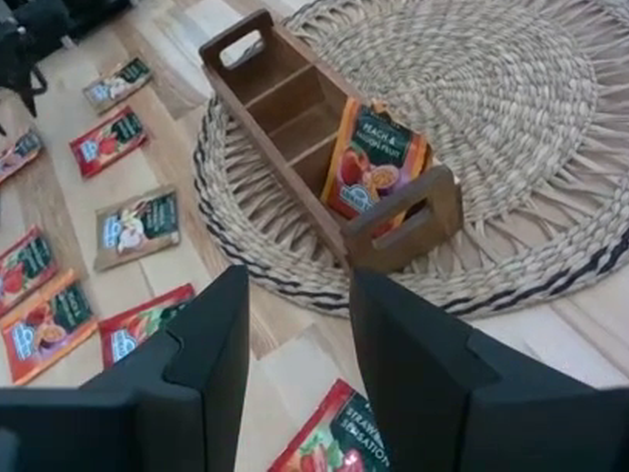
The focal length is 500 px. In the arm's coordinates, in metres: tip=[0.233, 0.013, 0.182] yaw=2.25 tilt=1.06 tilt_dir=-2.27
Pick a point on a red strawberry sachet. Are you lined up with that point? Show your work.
Red strawberry sachet: at (118, 136)
Spot straight below the gripper: (398, 461)
Gap right in the image ~ -0.226 m
Gap up in the image ~ 0.311 m
Image right, in the arm's axes = (cos(yaw), sin(yaw)) = (cos(2.25), sin(2.25)) = (-0.628, 0.778)
Image up, in the arm's axes = (-sin(yaw), cos(yaw)) = (-0.778, -0.628)
Move = gap right * image right + gap up * image up = -0.226 * (-0.628, 0.778) + 0.311 * (-0.778, -0.628) = (-0.100, -0.371) m
Goal = tip + move = (0.233, 0.013) + (-0.100, -0.371) = (0.133, -0.358) m
Length of the move = sqrt((-0.100)**2 + (-0.371)**2) = 0.384 m
Lined up (within 0.02 m)? 0.384 >= 0.02, so no
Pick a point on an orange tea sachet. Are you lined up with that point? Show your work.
Orange tea sachet: at (382, 153)
Spot straight below the gripper: (398, 461)
Gap right in the image ~ 0.024 m, after correcting for the viewing angle (in raw pixels, the point is left of the landing spot)
Gap up in the image ~ 0.157 m
Image right, in the arm's axes = (cos(yaw), sin(yaw)) = (cos(2.25), sin(2.25)) = (-0.628, 0.778)
Image up, in the arm's axes = (-sin(yaw), cos(yaw)) = (-0.778, -0.628)
Move = gap right * image right + gap up * image up = 0.024 * (-0.628, 0.778) + 0.157 * (-0.778, -0.628) = (-0.137, -0.080) m
Goal = tip + move = (0.233, 0.013) + (-0.137, -0.080) = (0.096, -0.067) m
Length of the move = sqrt((-0.137)**2 + (-0.080)**2) = 0.159 m
Lined up (within 0.02 m)? 0.159 >= 0.02, so no
